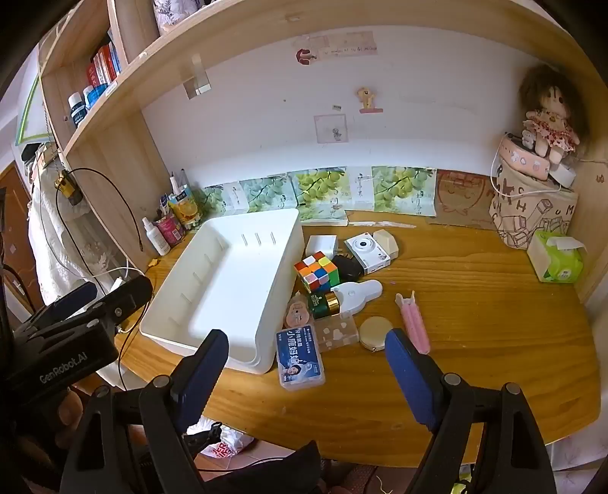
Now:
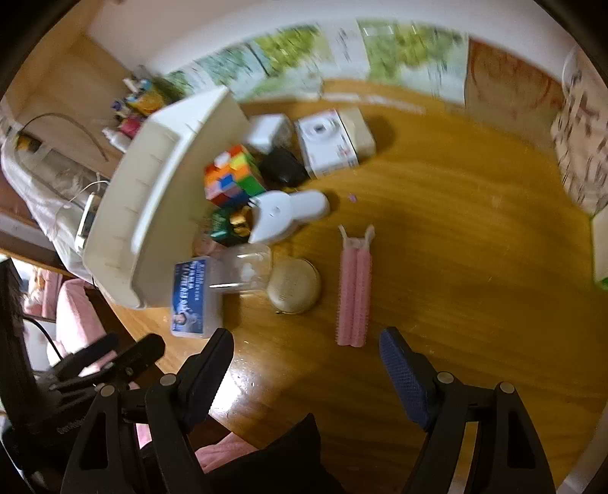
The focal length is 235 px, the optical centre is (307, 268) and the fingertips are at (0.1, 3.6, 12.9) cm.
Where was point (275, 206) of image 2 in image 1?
[351, 290]
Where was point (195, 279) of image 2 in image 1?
[303, 339]
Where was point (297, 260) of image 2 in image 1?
[376, 318]
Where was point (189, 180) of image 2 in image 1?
[283, 274]
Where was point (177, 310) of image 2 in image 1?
[288, 364]
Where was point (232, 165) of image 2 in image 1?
[320, 264]
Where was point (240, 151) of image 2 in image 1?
[322, 255]
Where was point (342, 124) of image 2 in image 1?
[375, 240]
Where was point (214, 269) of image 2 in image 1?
[315, 332]
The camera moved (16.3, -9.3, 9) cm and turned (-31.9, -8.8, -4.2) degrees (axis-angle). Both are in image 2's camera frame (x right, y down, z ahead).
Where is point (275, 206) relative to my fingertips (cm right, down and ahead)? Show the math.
Same point in image 1: (351, 290)
Lens distortion: small
With the camera's turn undone = (351, 290) rotated by (31.9, 8.8, 4.2) degrees = (401, 154)
Disparity in x = 401 - 275 = 126 px
Pixels from centre = 401 - 307 = 94 px
Depth = (focal length · move right - pixels from centre · move ahead) / disparity = (235 · 16.3 - 94 · 9) / 126 = (3830.5 - 846) / 126 = 2984.5 / 126 = 23.7 cm
Right of the camera ≈ -3.4 cm
Down from the camera ≈ -6.4 cm
Offset = (right, down, depth) - fingertips = (-3.4, -6.4, 23.7) - (0.1, 3.6, 12.9) = (-3.5, -10.0, 10.8) cm
Between the fingers? no
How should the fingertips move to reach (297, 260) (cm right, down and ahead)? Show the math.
Same point in image 1: (376, 318)
Lens distortion: small
With the camera's turn undone = (376, 318) rotated by (31.9, 8.8, 4.2) degrees = (422, 189)
Disparity in x = 422 - 297 = 125 px
Pixels from centre = 422 - 307 = 115 px
Depth = (focal length · move right - pixels from centre · move ahead) / disparity = (235 · 16.3 - 115 · 9) / 125 = (3830.5 - 1035) / 125 = 2795.5 / 125 = 22.4 cm
Right of the camera = (x - centre x) · depth / focal length = (297 - 307) · 22.4 / 235 = -1.0 cm
Down from the camera = (y - centre y) · depth / focal length = (260 - 268) · 22.4 / 235 = -0.8 cm
Offset = (right, down, depth) - fingertips = (-1.0, -0.8, 22.4) - (0.1, 3.6, 12.9) = (-1.1, -4.4, 9.5) cm
Between the fingers? no
